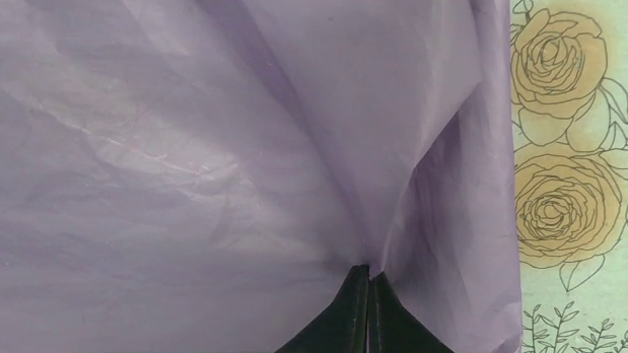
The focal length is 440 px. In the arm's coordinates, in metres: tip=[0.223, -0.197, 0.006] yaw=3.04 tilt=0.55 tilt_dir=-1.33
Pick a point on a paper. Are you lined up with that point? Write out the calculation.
Paper: at (199, 124)
Going straight down, the gripper lands at: (371, 275)
Offset right in the picture ≈ -0.053 m
Offset up in the picture ≈ 0.050 m
Picture right, in the arm's axes = (cos(yaw), sin(yaw)) = (cos(3.04), sin(3.04)) = (-0.995, 0.101)
Picture up, in the arm's axes = (-sin(yaw), cos(yaw)) = (-0.101, -0.995)
Move = offset right * picture right + offset up * picture up = -0.053 * (-0.995, 0.101) + 0.050 * (-0.101, -0.995) = (0.048, -0.055) m
New position = tip + move = (0.223, -0.197) + (0.048, -0.055) = (0.271, -0.252) m
Distance to move = sqrt(0.048^2 + (-0.055)^2) = 0.073 m
Lined up (within 0.02 m)? 0.073 >= 0.02, so no
